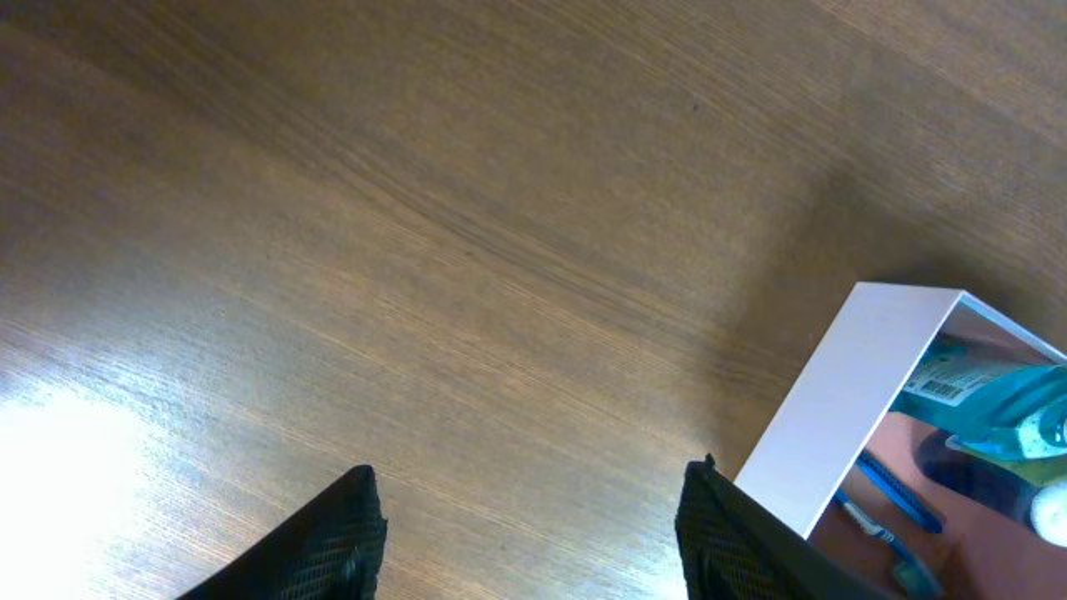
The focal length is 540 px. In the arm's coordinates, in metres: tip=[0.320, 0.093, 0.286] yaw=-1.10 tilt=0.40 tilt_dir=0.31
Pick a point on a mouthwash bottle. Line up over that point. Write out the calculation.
Mouthwash bottle: pixel (984, 397)
Going straight down, the gripper lands at: (506, 323)
Gap right in the image ≈ 0.272 m
Gap up in the image ≈ -0.032 m
Image right, in the arm's axes = (cos(yaw), sin(yaw)) = (cos(-1.10), sin(-1.10)) = (0.454, -0.891)
Image up, in the arm's axes = (-sin(yaw), cos(yaw)) = (0.891, 0.454)
Move = gap right × image right + gap up × image up = 0.272 × (0.454, -0.891) + (-0.032) × (0.891, 0.454) = (0.095, -0.257) m
Goal = tip + move = (0.320, 0.093) + (0.095, -0.257) = (0.415, -0.164) m
Length of the move = √(0.095² + (-0.257)²) = 0.274 m
Lined up already (within 0.02 m)? 0.274 ≥ 0.02, so no
